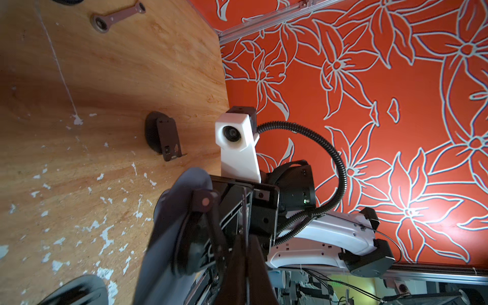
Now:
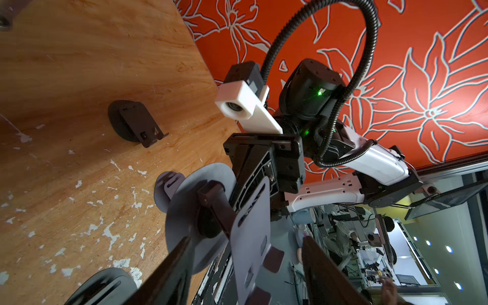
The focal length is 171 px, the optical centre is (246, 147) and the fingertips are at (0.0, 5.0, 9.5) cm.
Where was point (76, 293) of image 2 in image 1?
[54, 293]
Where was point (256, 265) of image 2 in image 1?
out of view
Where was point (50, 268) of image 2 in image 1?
[44, 256]
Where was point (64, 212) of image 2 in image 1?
[78, 200]
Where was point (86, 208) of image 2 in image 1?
[97, 203]
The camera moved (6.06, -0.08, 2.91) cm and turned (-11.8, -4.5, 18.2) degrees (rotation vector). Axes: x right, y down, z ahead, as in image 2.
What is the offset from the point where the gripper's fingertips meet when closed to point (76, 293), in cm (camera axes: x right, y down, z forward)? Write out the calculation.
Match in image 1: (54, 293)
Lens distortion: small
Corrected for the turn = (54, 293) rotated by (11.8, 4.5, -18.2) degrees = (144, 272)
Parallax in x = 144 - 76 = 68 px
Pixels from centre = 144 - 246 = -102 px
Depth = (focal length * move right - pixels from centre * move ahead) / parallax = (171 * 6.06 - (-102) * 2.91) / 68 = (1036.26 - (-296.82)) / 68 = 1333.08 / 68 = 19.6 cm
Right of the camera ≈ -19.6 cm
Down from the camera ≈ 15.6 cm
From the fingertips = (right, down, depth) - fingertips = (-19.6, 15.6, 19.6) - (0.0, 5.0, 9.5) = (-19.6, 10.6, 10.1) cm
Would closing now pinch that exact spot? no
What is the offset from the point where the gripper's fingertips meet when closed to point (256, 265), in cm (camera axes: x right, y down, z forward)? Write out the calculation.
Match in image 1: out of view, so can't triangulate
Depth ≈ 13.4 cm
Right of the camera ≈ 0.8 cm
Down from the camera ≈ 8.7 cm
From the fingertips = (right, down, depth) - fingertips = (0.8, 8.7, 13.4) - (0.0, 5.0, 9.5) = (0.8, 3.7, 3.9) cm
Would closing now pinch that exact spot? no
